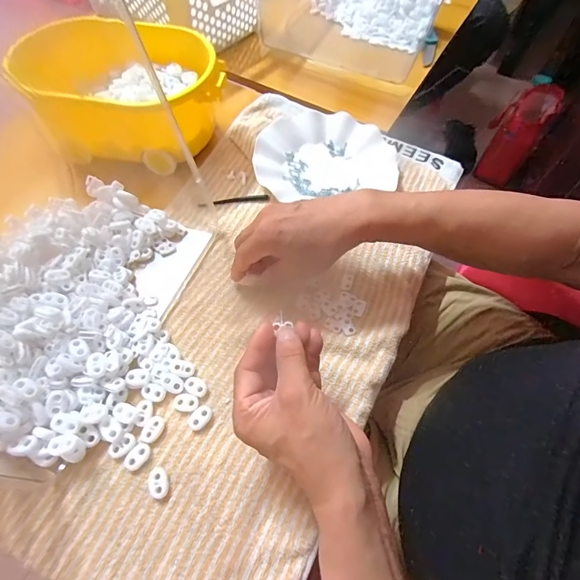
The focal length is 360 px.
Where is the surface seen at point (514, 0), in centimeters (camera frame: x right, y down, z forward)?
(81.5, -105.2, 130.2)

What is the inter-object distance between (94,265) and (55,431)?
166 millimetres

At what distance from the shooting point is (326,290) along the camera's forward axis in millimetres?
392

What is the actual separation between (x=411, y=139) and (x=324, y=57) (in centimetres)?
74.6

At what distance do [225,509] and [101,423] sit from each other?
0.421 ft

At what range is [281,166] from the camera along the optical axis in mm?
478

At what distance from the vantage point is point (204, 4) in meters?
0.528

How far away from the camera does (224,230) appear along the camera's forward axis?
0.432 m

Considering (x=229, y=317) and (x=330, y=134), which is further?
(x=330, y=134)

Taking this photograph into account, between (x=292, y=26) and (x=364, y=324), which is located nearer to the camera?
(x=364, y=324)

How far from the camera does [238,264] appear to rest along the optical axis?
0.355 meters

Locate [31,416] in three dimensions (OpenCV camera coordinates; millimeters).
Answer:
(-215, 105, 299)

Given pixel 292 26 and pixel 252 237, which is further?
pixel 292 26

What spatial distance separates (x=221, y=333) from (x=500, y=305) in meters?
0.352

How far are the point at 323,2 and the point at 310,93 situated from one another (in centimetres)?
26.3

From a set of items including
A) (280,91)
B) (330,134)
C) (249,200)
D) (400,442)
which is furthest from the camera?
(280,91)

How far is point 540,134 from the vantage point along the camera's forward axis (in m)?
1.017

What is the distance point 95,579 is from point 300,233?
12.32 inches

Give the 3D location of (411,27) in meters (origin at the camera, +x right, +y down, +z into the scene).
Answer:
(0.222, -0.477, 0.652)

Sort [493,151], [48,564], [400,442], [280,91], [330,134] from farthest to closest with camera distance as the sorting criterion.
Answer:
[493,151] > [280,91] > [330,134] > [400,442] > [48,564]

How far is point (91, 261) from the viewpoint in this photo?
0.379 m

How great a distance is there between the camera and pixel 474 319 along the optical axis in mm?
440

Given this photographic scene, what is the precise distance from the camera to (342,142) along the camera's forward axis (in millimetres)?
505
